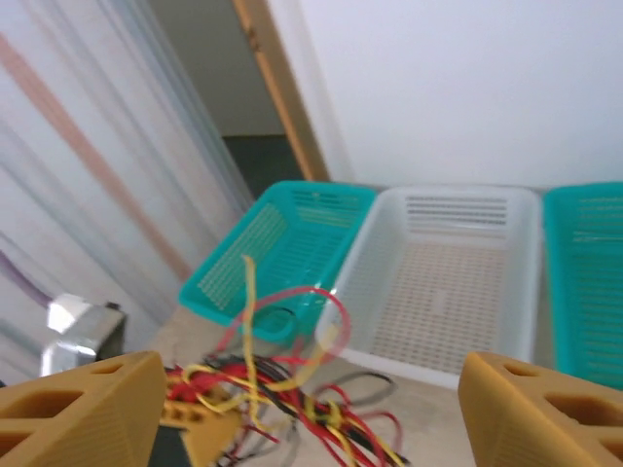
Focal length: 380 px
Prompt: What horizontal direction, left or right, takes the teal basket at (582, 214) to the white basket at (438, 282) in this picture?
Response: left

Prompt: Is the white basket at (438, 282) narrow enough for the fingers, given they open to 200 mm? True or false?
Response: false

